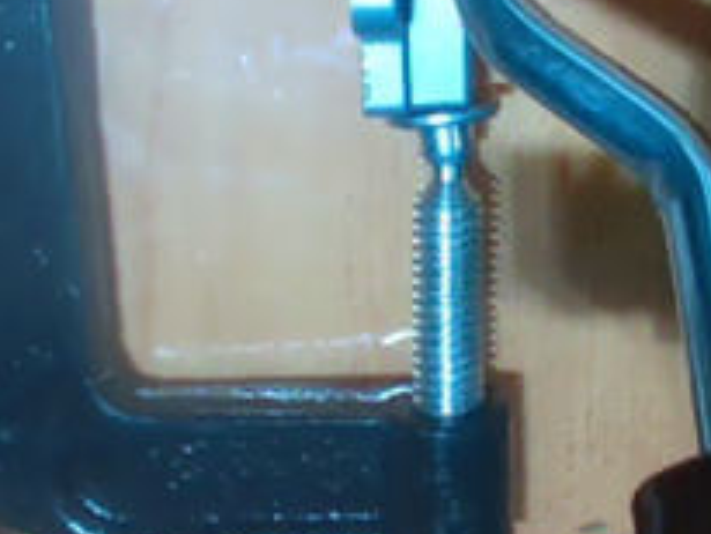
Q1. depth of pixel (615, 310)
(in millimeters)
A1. The depth is 354 mm.

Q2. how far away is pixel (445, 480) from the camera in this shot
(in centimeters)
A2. Estimated at 34.3 cm.

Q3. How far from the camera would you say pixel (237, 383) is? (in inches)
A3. Close to 14.4 in.

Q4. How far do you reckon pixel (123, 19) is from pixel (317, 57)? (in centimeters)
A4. 4.2 cm or so.

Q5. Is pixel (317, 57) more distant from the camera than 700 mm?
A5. nope

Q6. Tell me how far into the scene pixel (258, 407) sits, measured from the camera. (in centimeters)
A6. Roughly 35.9 cm from the viewpoint.

